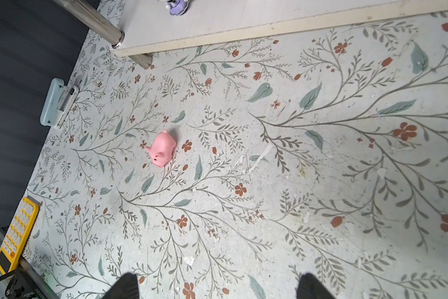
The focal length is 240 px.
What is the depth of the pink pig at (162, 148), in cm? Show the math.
Physical size ≈ 3.9 cm
Edge pixels: (152, 159), (173, 138)
Size in pixels = √((173 - 152)² + (159 - 138)²) = 30 px
Depth = focal length × physical size / size in pixels = 240 × 3.9 / 30 = 31.2 cm
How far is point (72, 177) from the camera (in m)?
0.473
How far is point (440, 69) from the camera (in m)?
0.206
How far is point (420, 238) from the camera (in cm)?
18.3
